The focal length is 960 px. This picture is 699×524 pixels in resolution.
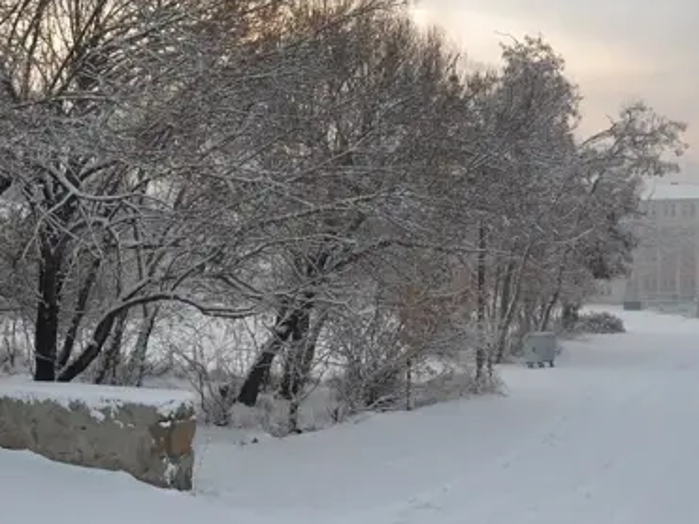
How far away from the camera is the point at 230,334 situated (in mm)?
14311

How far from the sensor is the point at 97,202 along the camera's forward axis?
35.3 feet

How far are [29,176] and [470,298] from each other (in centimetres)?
993

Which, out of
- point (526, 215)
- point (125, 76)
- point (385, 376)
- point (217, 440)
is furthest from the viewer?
point (526, 215)

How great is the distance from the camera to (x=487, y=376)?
18.7 meters

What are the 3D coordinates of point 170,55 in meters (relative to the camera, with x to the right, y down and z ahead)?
(-2.02, -2.33, 10.70)

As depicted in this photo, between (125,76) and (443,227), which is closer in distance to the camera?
(125,76)

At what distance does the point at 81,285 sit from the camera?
12.8 m

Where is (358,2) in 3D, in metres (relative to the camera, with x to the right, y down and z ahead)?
(0.15, -4.11, 15.27)

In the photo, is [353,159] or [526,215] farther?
[526,215]

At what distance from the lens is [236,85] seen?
11328 mm

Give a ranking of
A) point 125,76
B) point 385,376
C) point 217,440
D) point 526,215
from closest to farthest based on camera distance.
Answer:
point 125,76 → point 217,440 → point 385,376 → point 526,215

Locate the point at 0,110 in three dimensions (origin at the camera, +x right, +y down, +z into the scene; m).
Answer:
(-3.33, -1.45, 8.96)

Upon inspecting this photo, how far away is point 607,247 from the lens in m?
34.6

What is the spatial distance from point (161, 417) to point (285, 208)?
4.75 meters

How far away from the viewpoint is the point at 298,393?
49.9 ft

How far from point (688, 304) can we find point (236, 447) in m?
64.2

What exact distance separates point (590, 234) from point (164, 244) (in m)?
21.4

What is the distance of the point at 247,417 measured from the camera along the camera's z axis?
15.0 metres

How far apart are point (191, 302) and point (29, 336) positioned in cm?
417

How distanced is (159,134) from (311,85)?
2.81 meters

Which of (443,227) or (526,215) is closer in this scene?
(443,227)

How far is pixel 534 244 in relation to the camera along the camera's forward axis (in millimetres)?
24431
